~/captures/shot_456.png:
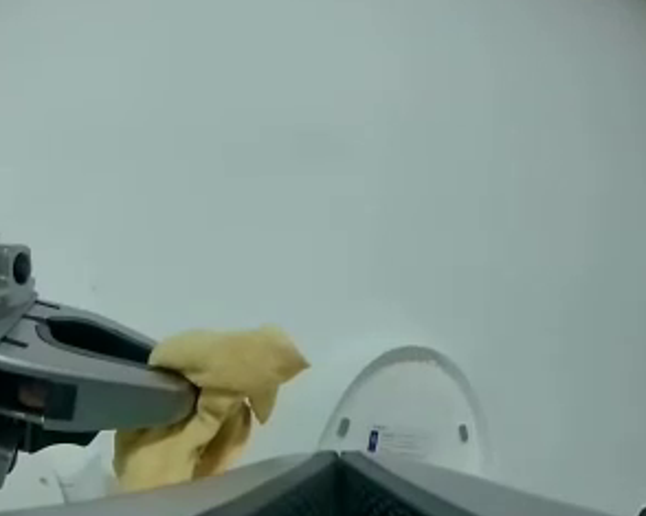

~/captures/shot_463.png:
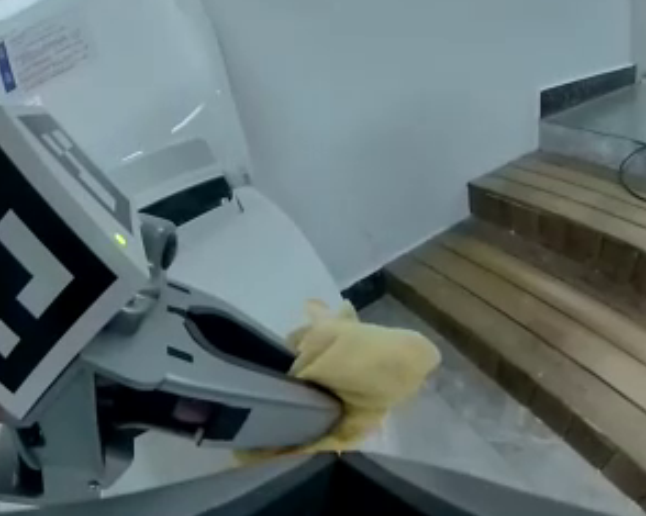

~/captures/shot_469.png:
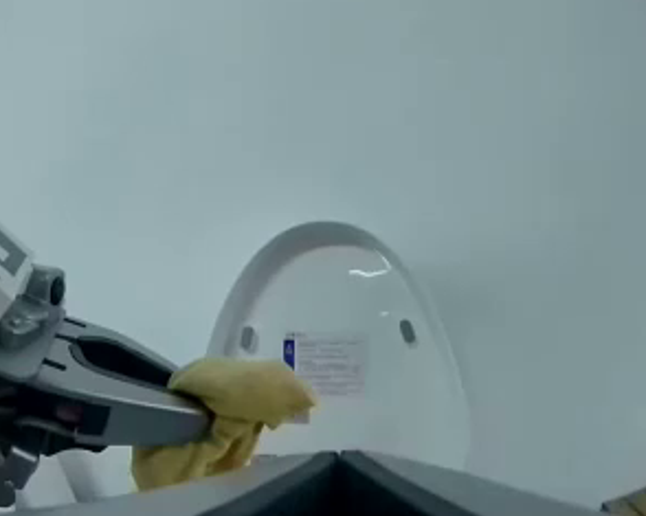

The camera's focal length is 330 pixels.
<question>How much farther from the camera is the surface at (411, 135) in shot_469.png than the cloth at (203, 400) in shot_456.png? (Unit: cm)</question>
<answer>41.4 cm</answer>
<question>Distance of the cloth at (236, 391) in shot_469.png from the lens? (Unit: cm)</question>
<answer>18.1 cm</answer>
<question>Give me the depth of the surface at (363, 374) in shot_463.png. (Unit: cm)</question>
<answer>15.6 cm</answer>
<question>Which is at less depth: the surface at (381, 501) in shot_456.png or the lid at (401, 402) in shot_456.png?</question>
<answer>the surface at (381, 501) in shot_456.png</answer>
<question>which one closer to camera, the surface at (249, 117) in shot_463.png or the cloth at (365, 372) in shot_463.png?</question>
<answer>the cloth at (365, 372) in shot_463.png</answer>
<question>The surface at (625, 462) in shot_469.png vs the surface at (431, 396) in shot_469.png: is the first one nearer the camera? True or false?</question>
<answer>false</answer>
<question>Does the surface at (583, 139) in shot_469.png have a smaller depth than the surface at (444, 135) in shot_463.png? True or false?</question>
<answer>true</answer>
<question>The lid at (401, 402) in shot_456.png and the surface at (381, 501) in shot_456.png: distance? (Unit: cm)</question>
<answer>62.5 cm</answer>
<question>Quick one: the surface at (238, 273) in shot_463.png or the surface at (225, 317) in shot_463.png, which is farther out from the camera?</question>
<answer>the surface at (238, 273) in shot_463.png</answer>
